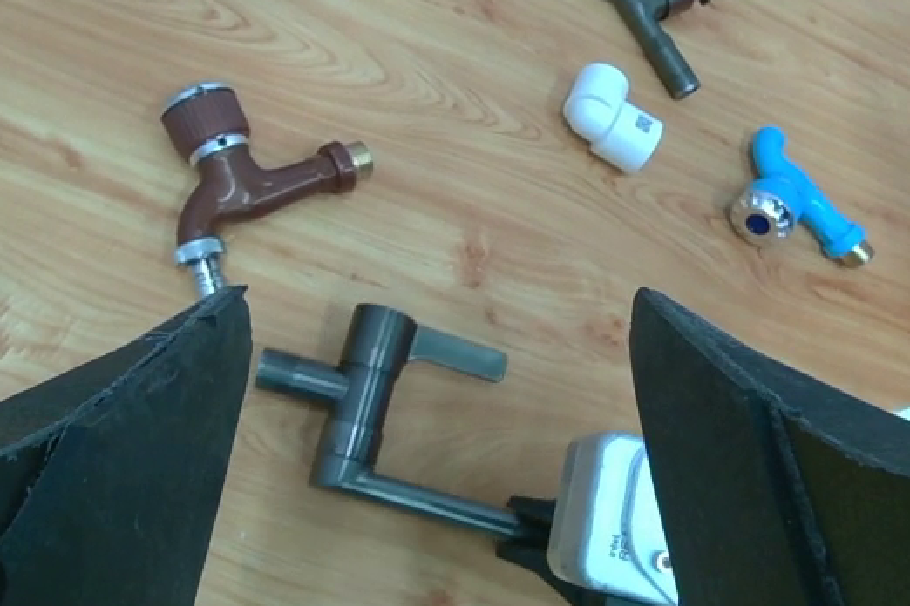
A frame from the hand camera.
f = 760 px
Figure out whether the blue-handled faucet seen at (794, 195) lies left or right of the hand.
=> right
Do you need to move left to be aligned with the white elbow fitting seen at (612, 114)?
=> no
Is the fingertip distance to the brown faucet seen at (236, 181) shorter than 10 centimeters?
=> no
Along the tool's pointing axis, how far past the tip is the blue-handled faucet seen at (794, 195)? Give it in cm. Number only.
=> 22.8
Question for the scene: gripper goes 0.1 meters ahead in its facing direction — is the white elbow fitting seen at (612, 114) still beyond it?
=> yes
